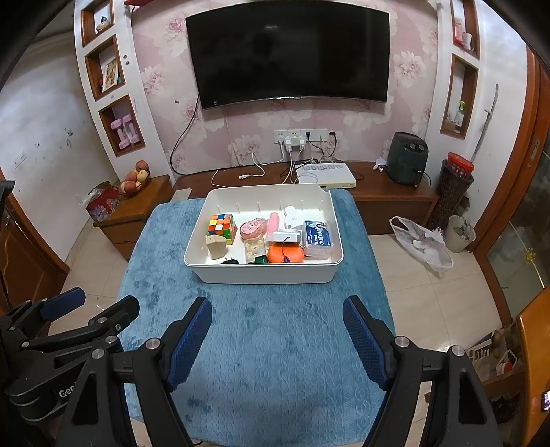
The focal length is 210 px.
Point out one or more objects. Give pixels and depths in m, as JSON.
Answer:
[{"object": "blue-labelled box", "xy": [319, 237], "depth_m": 0.458}, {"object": "blue-covered table", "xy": [275, 344], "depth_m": 0.360}, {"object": "colour cube", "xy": [222, 223], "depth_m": 0.495}, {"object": "white bin", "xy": [264, 273], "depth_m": 0.398}, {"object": "orange case", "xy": [288, 252], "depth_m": 0.438}, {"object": "plastic bag", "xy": [422, 244], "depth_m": 1.200}]

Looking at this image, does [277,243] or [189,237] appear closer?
[277,243]

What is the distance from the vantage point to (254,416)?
0.27 metres

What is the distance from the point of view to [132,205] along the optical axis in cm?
103.0

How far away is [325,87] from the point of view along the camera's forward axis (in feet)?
2.97

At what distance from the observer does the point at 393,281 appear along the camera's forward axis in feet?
3.73

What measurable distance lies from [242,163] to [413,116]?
123.8 centimetres

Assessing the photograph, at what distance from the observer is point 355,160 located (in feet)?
4.35

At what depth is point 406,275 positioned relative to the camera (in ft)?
3.75

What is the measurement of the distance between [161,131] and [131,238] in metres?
0.72

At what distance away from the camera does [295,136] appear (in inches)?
46.91

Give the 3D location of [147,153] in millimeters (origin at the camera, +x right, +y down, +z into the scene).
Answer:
(-851, -582, 1098)

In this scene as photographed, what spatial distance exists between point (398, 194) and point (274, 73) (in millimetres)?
969

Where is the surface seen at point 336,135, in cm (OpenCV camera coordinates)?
(37.2, -68.4, 119.2)

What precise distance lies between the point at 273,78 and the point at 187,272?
103.5cm

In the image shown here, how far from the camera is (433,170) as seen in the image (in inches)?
46.95

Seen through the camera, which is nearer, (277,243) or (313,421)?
(313,421)

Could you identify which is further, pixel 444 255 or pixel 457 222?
pixel 457 222
